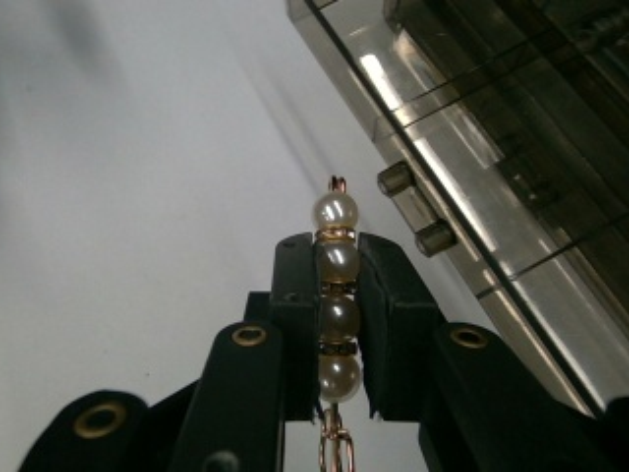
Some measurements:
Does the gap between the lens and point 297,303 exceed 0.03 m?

Yep

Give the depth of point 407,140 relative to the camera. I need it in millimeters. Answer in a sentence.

The range from the camera to point 407,140 is 147 mm.

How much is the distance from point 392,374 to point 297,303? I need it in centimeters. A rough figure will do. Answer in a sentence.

The real-world distance between point 392,374 and point 297,303 is approximately 2 cm.

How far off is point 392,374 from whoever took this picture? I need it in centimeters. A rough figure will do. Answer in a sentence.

Point 392,374 appears at a camera distance of 7 cm.

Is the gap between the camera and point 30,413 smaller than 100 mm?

Nope

